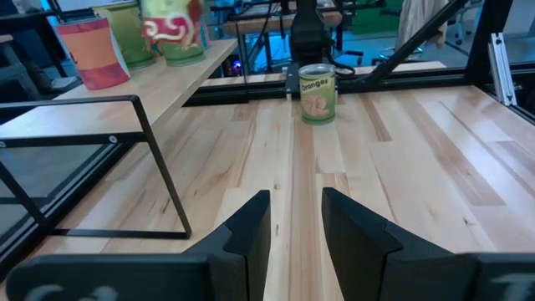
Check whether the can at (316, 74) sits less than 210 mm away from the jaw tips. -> No
